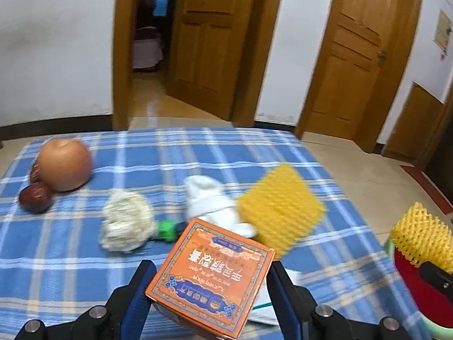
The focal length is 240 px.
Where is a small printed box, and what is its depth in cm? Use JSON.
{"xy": [206, 286], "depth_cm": 9.7}
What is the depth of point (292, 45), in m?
1.251
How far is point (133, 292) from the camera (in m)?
0.088
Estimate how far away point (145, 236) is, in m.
0.212
